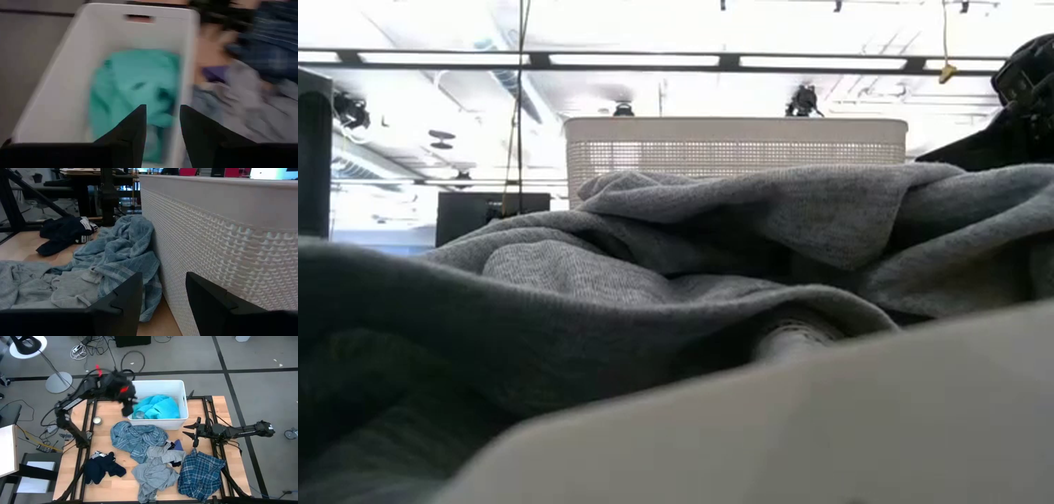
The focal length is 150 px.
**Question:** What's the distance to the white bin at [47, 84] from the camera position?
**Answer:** 31.6 cm

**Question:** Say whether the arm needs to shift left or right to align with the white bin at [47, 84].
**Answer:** left

